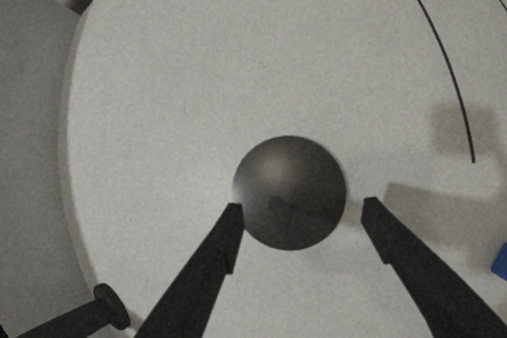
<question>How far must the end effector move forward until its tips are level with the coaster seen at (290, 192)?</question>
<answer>roughly 40 millimeters</answer>
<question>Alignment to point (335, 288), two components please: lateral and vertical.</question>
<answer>right by 32 millimeters; down by 82 millimeters</answer>
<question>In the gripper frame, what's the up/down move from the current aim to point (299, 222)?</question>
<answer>down by 27 millimeters</answer>
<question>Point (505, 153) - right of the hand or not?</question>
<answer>yes</answer>
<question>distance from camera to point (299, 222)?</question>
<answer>roughly 148 millimeters</answer>
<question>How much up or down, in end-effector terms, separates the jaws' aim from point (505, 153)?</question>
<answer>up by 33 millimeters</answer>
